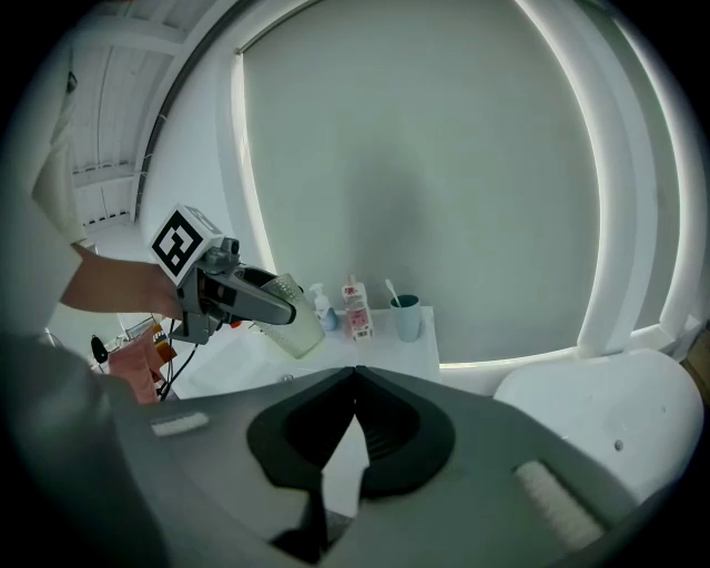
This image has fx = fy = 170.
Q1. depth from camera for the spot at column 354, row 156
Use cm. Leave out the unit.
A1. 54.1

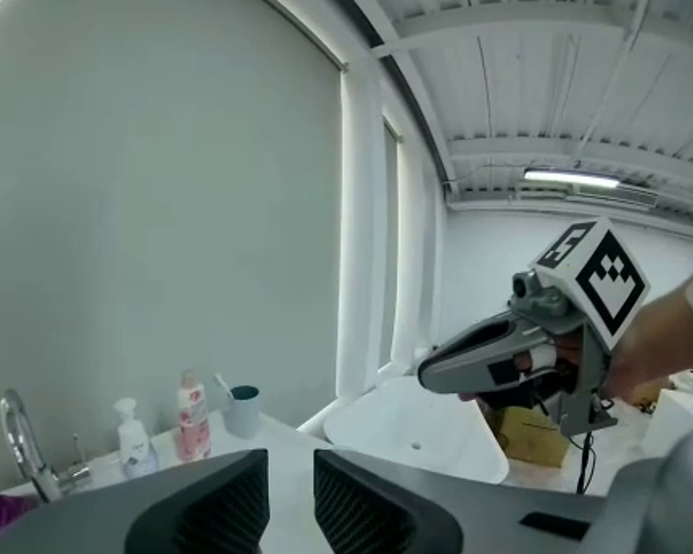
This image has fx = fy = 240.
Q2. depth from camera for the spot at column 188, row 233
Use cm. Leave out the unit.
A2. 57.3

